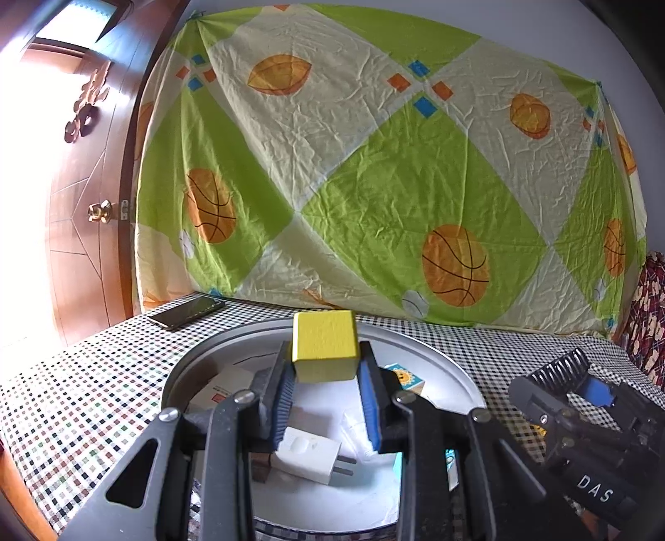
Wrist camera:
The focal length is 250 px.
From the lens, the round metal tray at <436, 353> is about 0.25 metres away.
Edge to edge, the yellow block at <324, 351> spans 0.03 metres.
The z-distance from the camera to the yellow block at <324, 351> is 0.10 metres.
